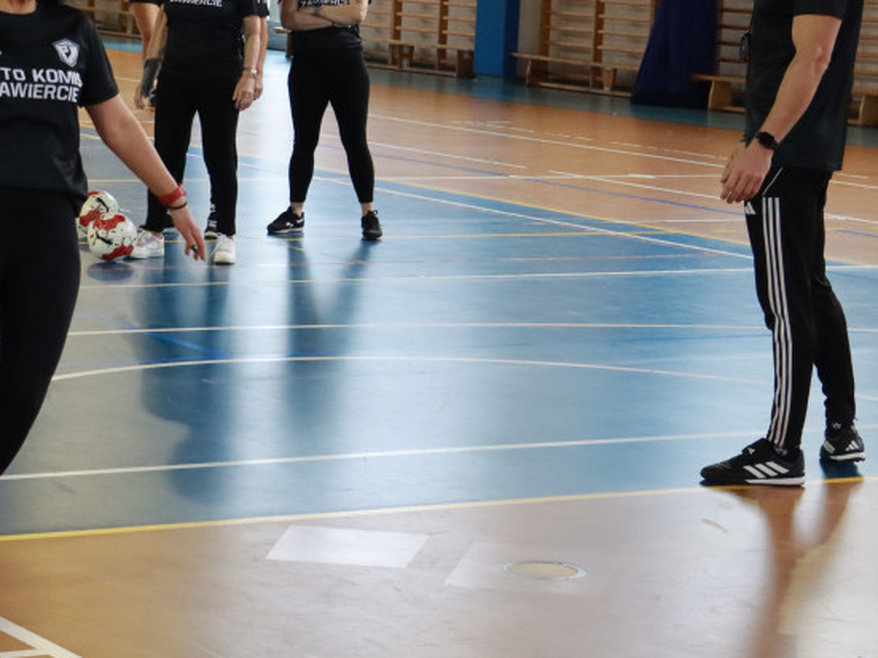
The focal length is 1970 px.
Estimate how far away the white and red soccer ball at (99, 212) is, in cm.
955.5
